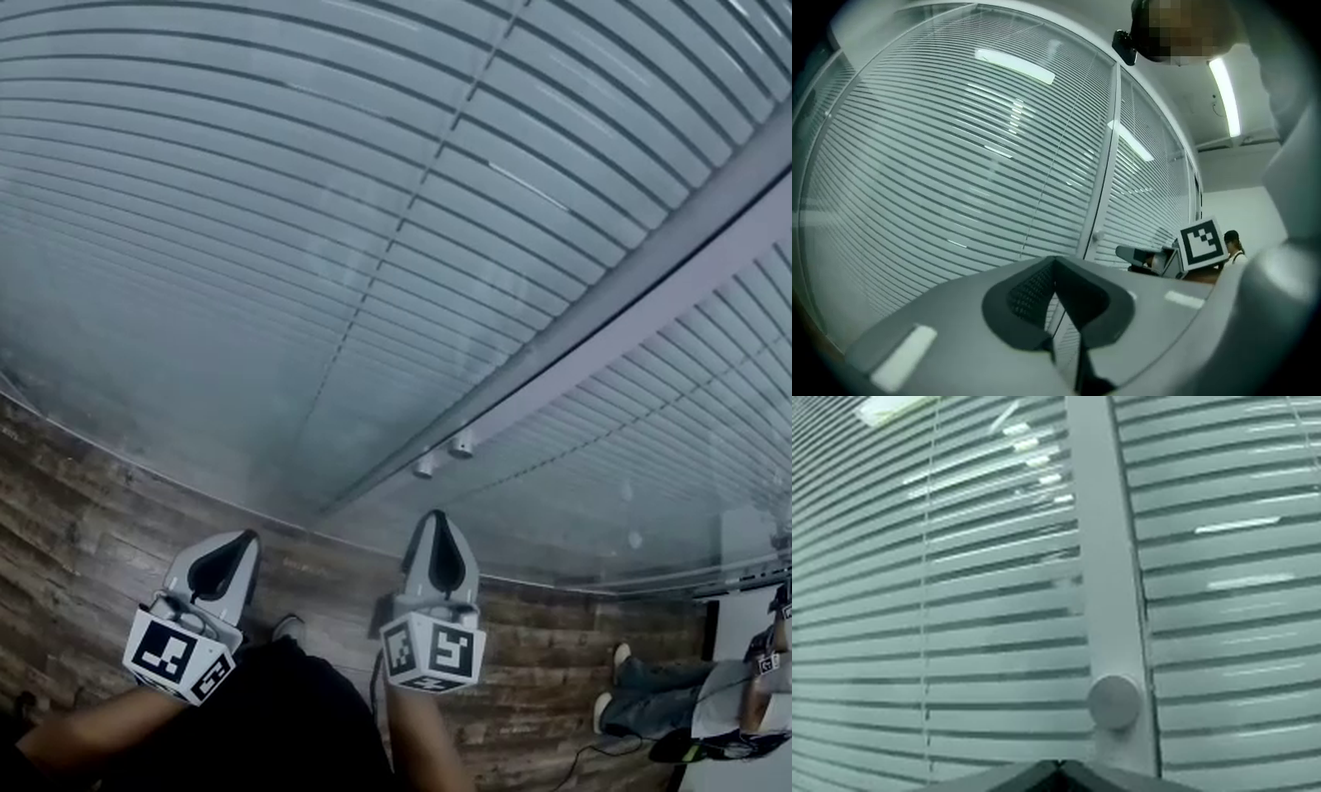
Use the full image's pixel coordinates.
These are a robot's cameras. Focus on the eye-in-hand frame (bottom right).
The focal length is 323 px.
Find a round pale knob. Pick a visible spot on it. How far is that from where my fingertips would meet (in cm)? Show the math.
Where the fingertips would meet: at (1048, 768), depth ≈ 10.7 cm
Round pale knob: at (1113, 702), depth ≈ 17.6 cm
Ahead = object depth - fingertip depth = 17.6 - 10.7 = 6.9 cm
Right of the fingertips ≈ 3.2 cm
Down from the fingertips ≈ -0.4 cm
Straight-line distance = √(ahead² + right² + down²) = √(6.9² + 3.2² + (-0.4)²) = 7.6 cm
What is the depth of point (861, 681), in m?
0.29
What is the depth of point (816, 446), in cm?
40.8
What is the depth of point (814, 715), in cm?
31.2
